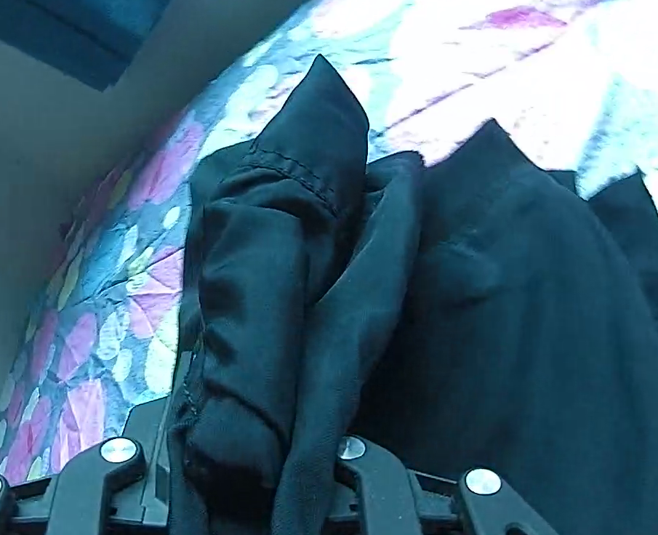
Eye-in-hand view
The depth at point (x=131, y=127) is 95 cm.
The depth at point (x=103, y=153) is 104 cm.
The depth at point (x=187, y=56) is 78 cm.
The depth at point (x=23, y=307) is 104 cm.
